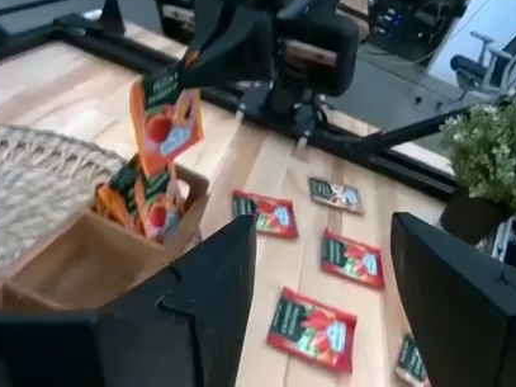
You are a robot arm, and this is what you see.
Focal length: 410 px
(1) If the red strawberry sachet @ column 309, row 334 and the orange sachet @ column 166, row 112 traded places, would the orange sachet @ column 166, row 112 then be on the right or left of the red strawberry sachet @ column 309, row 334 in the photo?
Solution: right
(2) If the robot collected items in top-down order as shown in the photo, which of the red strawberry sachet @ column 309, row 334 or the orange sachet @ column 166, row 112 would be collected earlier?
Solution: the orange sachet
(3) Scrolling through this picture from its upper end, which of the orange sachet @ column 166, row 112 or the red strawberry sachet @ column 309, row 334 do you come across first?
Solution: the orange sachet
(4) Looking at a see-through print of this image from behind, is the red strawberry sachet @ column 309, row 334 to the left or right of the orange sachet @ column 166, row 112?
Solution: left
